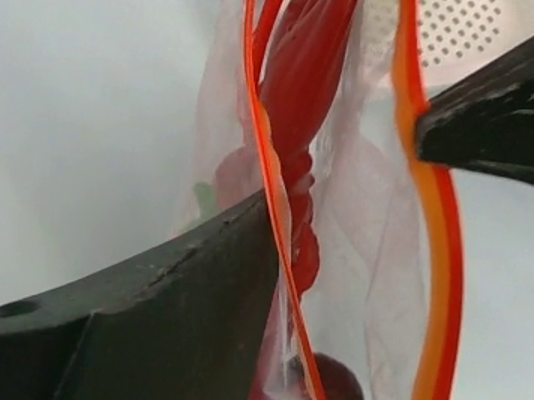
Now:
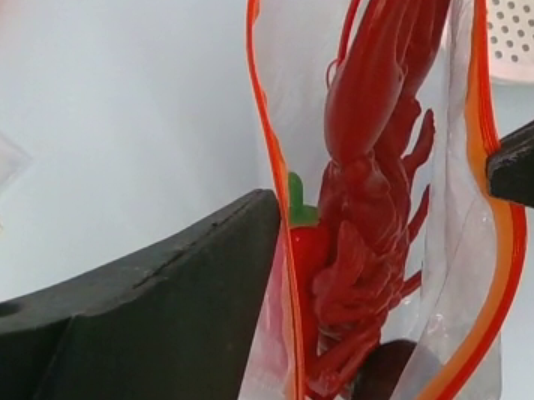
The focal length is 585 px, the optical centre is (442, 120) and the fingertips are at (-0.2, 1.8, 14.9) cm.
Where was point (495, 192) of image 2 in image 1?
[426, 156]
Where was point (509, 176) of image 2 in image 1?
[442, 136]
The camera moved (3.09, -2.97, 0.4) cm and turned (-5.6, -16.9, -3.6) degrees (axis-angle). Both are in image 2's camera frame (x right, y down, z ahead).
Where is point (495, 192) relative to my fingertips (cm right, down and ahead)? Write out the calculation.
Same point in image 1: (426, 156)
Lens distortion: small
Corrected for the turn = (426, 156) rotated by (5.6, 16.9, 3.6) degrees = (602, 103)
Disparity in x = 602 - 495 = 107 px
Pixels from centre = 602 - 442 = 160 px
Depth = (focal length × move right - pixels from centre × move ahead) / disparity = (585 × 3.09 - 160 × 0.4) / 107 = (1807.65 - 64) / 107 = 1743.65 / 107 = 16.3 cm
Right of the camera = (x - centre x) × depth / focal length = (495 - 442) × 16.3 / 585 = 1.5 cm
Down from the camera = (y - centre y) × depth / focal length = (192 - 120) × 16.3 / 585 = 2.0 cm
Offset = (right, down, depth) - fingertips = (1.5, 2.0, 16.3) - (-0.2, 1.8, 14.9) = (1.7, 0.2, 1.4) cm
Between the fingers? maybe
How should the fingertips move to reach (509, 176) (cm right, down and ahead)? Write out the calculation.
Same point in image 1: (442, 136)
Lens distortion: small
Corrected for the turn = (442, 136) rotated by (5.6, 16.9, 3.6) degrees = (621, 83)
Disparity in x = 621 - 509 = 112 px
Pixels from centre = 621 - 442 = 179 px
Depth = (focal length × move right - pixels from centre × move ahead) / disparity = (585 × 3.09 - 179 × 0.4) / 112 = (1807.65 - 71.6) / 112 = 1736.05 / 112 = 15.5 cm
Right of the camera = (x - centre x) × depth / focal length = (509 - 442) × 15.5 / 585 = 1.8 cm
Down from the camera = (y - centre y) × depth / focal length = (176 - 120) × 15.5 / 585 = 1.5 cm
Offset = (right, down, depth) - fingertips = (1.8, 1.5, 15.5) - (-0.2, 1.8, 14.9) = (2.0, -0.3, 0.6) cm
Between the fingers? maybe
